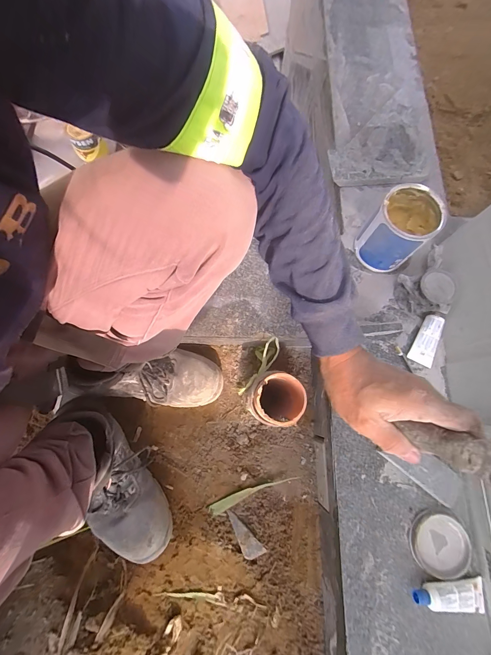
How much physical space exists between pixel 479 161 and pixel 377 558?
1.030 meters

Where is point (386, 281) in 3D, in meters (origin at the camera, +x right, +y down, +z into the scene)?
(0.277, -0.091, 0.563)

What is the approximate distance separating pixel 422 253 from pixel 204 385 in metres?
0.501

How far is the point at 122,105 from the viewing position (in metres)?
0.163

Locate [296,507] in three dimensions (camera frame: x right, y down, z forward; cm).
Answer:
(9.7, 34.1, 54.5)

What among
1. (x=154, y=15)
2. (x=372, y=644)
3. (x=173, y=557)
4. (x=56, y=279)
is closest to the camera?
(x=154, y=15)

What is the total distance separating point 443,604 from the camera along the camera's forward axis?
41.1cm

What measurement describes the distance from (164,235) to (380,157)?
1.993 ft

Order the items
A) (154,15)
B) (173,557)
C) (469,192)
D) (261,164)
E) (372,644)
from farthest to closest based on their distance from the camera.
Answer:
(469,192)
(173,557)
(372,644)
(261,164)
(154,15)

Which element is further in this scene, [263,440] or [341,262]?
[263,440]

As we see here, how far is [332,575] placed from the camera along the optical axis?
1.548ft

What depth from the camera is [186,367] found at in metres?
0.535

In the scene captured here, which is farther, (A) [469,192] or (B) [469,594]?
(A) [469,192]

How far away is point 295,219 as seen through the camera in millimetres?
245

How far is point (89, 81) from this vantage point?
14.5 cm

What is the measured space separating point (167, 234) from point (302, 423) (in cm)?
48.9

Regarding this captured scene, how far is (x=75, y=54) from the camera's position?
13.2cm

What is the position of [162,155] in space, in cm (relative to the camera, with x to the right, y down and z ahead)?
(-5.7, -11.8, 19.8)

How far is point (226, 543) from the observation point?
525 millimetres

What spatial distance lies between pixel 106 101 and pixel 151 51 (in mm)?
35

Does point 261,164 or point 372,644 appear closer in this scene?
point 261,164

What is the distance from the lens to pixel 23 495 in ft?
0.818

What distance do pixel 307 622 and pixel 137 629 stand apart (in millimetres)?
290
